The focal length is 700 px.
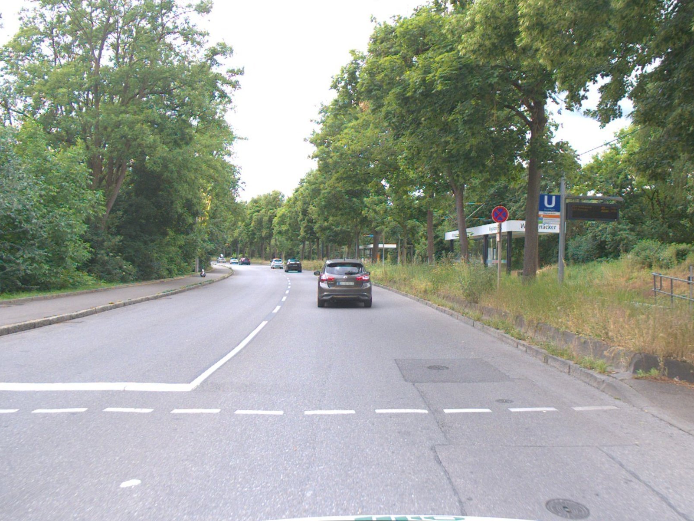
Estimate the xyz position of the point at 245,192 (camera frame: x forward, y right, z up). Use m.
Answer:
(71.13, -10.27, 6.51)

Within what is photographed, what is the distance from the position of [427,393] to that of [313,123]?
163 feet

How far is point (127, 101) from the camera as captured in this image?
35927 mm

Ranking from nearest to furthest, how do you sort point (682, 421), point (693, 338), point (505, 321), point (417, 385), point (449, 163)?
point (682, 421)
point (693, 338)
point (417, 385)
point (505, 321)
point (449, 163)

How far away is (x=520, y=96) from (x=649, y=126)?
6.59 metres

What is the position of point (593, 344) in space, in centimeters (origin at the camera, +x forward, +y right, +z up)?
(1012, 360, -116)

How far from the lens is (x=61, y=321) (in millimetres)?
17439

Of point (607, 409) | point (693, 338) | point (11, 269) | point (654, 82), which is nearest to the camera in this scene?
point (607, 409)

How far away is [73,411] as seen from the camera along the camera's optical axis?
7.45m

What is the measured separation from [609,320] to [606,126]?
162 inches

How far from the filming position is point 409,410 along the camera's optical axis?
7329 millimetres

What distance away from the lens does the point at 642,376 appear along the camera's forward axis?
324 inches

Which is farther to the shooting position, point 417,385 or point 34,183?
point 34,183

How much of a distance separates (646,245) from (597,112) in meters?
37.1

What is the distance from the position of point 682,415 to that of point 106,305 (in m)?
18.9

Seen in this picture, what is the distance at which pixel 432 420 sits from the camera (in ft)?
22.5

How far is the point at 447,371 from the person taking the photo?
10056mm

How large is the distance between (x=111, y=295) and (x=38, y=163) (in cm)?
557

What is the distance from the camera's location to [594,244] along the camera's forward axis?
2200 inches

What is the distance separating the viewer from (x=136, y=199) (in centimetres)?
3752

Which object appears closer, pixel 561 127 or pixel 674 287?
pixel 674 287

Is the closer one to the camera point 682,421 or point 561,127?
point 682,421

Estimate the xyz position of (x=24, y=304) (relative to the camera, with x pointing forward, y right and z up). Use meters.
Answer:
(21.37, -9.66, -1.24)
